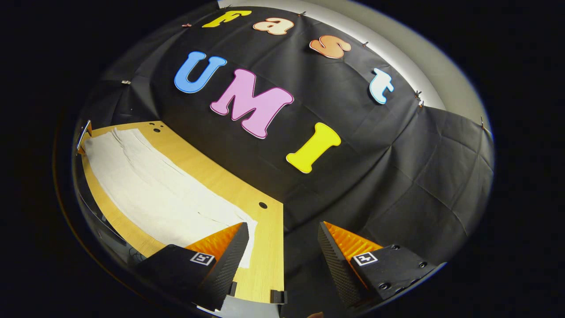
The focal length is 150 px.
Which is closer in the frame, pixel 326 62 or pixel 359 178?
pixel 326 62

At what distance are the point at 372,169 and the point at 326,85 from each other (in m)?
0.633

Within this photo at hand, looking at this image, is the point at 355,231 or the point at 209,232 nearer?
the point at 209,232

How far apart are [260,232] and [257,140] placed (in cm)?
51.6

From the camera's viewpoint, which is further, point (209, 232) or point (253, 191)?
point (253, 191)

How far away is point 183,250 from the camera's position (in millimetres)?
62

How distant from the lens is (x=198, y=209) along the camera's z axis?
42.5cm

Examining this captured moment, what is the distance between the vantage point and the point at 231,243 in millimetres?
95

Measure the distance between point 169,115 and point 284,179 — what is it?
917 millimetres

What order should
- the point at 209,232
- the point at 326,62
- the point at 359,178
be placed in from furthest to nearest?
1. the point at 359,178
2. the point at 326,62
3. the point at 209,232

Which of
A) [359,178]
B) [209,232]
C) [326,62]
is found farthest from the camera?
[359,178]

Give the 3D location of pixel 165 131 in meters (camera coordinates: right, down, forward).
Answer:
(-0.768, -0.231, 0.672)

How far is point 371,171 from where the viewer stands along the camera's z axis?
77.7 centimetres

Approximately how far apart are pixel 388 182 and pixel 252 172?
2.715 feet

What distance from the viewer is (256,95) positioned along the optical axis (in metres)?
0.647

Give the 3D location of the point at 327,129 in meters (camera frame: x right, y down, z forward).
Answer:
(0.232, -0.196, 0.693)

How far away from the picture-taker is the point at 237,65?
0.568 m

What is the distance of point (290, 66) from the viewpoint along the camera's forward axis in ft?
1.904

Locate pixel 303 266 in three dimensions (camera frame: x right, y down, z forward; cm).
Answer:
(14.7, 83.2, 73.2)

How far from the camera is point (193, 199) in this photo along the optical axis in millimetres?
454

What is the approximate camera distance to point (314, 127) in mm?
706

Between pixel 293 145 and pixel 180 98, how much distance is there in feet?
2.577

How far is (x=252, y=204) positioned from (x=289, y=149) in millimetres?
387
